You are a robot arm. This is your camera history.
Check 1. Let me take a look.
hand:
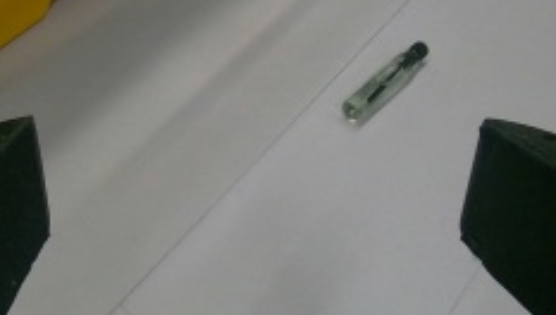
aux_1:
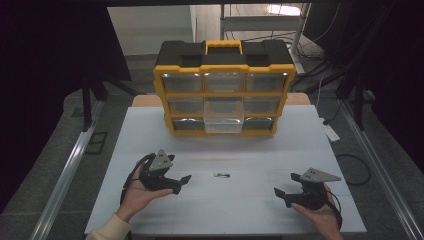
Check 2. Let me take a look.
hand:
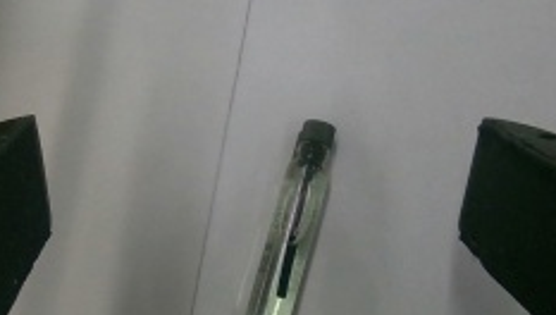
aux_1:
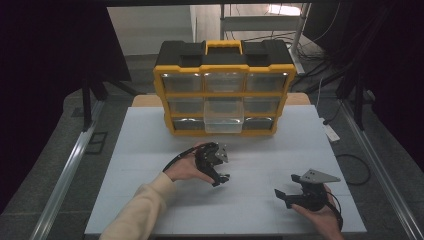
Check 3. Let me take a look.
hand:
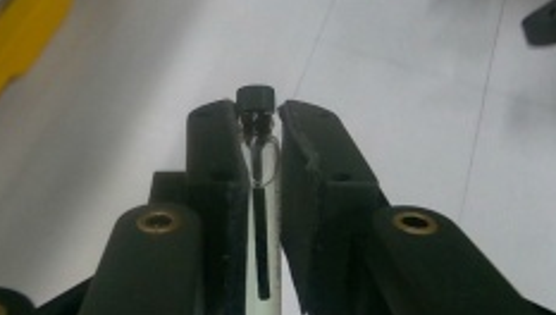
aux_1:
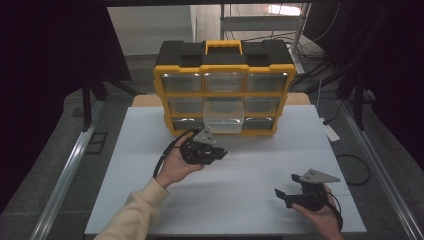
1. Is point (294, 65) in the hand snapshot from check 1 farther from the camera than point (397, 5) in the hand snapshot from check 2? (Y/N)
Y
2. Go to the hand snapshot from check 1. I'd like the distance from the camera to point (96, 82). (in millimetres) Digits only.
239
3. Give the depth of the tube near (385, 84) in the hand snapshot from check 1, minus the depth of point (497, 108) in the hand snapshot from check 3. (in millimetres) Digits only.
-48
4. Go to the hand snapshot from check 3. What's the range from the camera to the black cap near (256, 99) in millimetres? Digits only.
99
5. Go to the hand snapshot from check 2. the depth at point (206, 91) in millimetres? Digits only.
138
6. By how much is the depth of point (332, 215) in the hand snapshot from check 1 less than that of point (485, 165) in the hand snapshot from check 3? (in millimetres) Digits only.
62
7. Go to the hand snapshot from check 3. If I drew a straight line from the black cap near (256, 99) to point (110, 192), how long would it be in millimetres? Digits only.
162
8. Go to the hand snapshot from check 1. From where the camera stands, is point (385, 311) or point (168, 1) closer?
point (385, 311)
